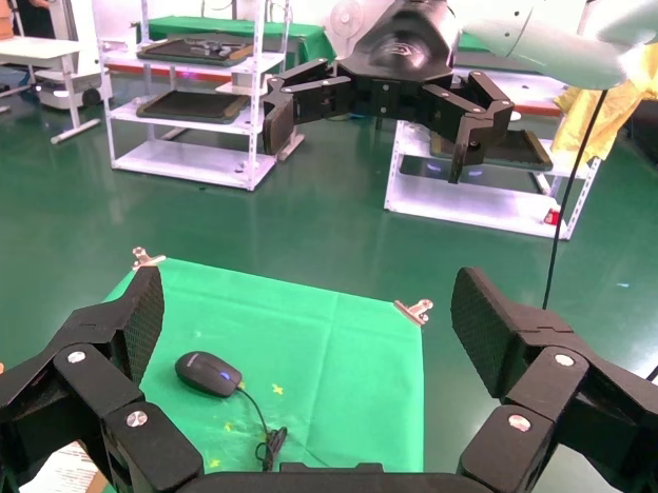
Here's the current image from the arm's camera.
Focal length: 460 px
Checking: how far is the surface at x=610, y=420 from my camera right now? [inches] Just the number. 4.0
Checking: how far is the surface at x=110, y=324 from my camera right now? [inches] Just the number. 4.5
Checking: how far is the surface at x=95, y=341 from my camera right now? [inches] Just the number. 4.2
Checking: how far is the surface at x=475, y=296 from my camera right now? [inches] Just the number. 5.8
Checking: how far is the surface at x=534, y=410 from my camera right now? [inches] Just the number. 3.6
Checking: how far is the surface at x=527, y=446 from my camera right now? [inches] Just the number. 3.2
